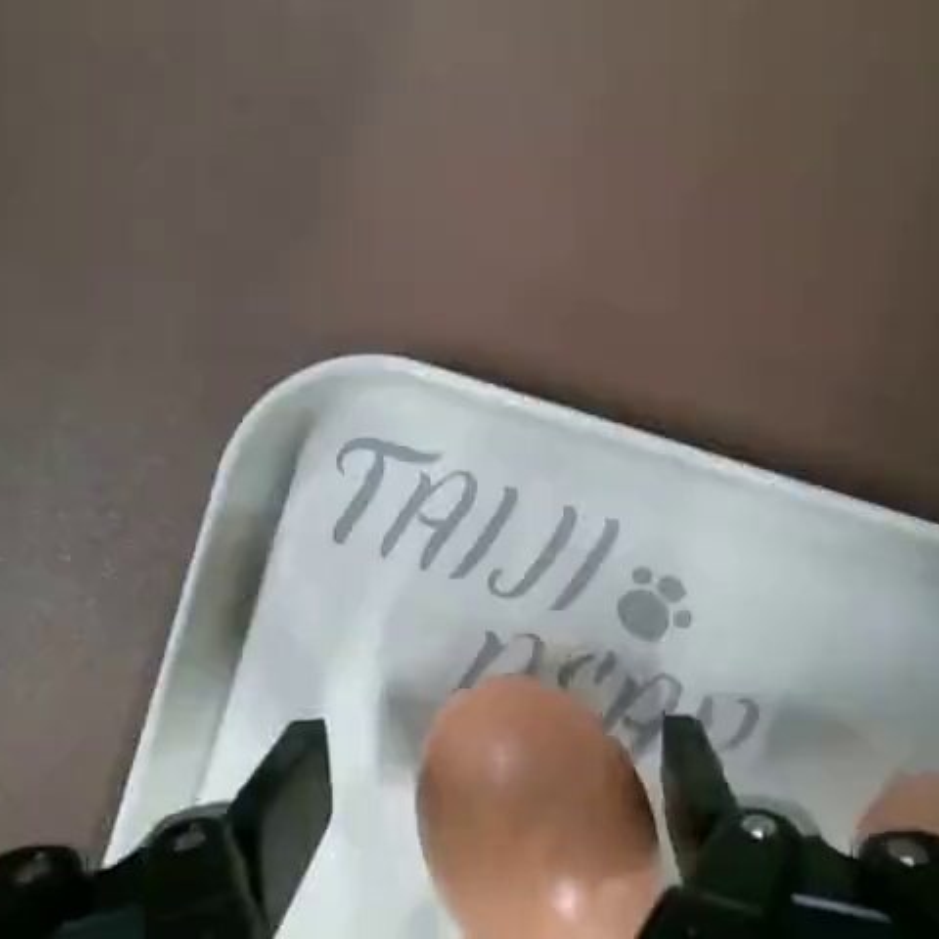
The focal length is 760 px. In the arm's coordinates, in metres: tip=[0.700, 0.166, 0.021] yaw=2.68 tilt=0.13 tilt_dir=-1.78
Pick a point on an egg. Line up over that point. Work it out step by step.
Egg: pixel (535, 797)
Spot straight below the gripper: (500, 738)
Error right in the picture ≈ 0.009 m
Error up in the picture ≈ -0.002 m
Picture right, in the arm's axes = (cos(yaw), sin(yaw)) = (cos(2.68), sin(2.68)) = (-0.895, 0.445)
Picture up, in the arm's axes = (-sin(yaw), cos(yaw)) = (-0.445, -0.895)
Move = error right × picture right + error up × picture up = 0.009 × (-0.895, 0.445) + (-0.002) × (-0.445, -0.895) = (-0.007, 0.006) m
New position = tip + move = (0.700, 0.166) + (-0.007, 0.006) = (0.693, 0.172) m
Length of the move = √((-0.007)² + 0.006²) = 0.009 m
Lined up before the move (within 0.02 m)? 0.009 < 0.02, so yes
